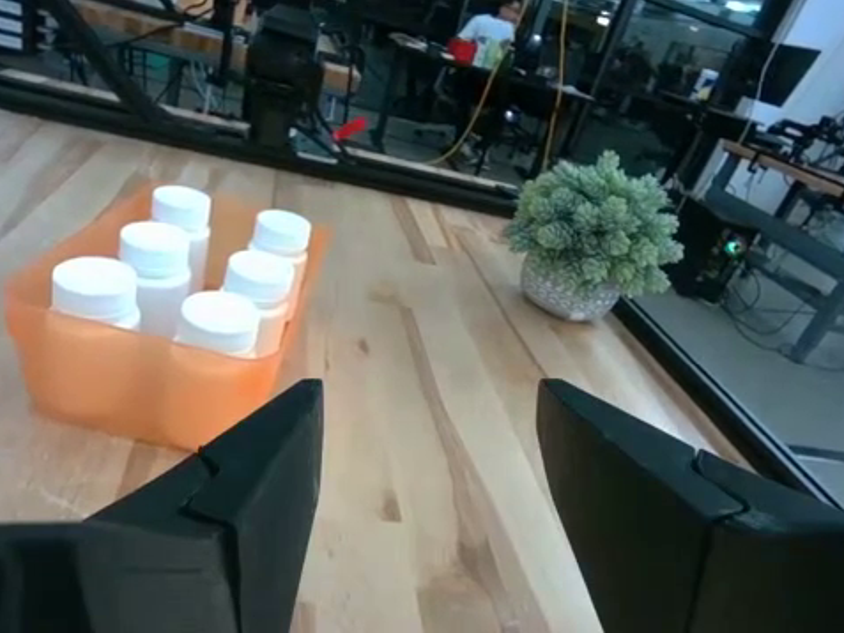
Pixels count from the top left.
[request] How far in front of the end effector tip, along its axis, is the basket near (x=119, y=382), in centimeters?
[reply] 13.3 centimeters
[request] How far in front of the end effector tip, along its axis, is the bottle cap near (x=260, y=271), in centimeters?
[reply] 20.4 centimeters
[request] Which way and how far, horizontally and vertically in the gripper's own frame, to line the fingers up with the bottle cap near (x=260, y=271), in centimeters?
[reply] left: 8.0 centimeters, down: 3.2 centimeters
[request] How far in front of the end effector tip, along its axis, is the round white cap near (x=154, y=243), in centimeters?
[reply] 20.7 centimeters
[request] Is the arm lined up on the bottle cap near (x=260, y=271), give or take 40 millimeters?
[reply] no
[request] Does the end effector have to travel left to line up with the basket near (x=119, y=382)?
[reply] yes
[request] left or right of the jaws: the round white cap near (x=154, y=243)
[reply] left
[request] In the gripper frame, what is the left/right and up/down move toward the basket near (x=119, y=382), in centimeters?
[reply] left: 13.2 centimeters, down: 6.3 centimeters
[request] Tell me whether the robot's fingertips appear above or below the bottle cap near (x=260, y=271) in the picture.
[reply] below
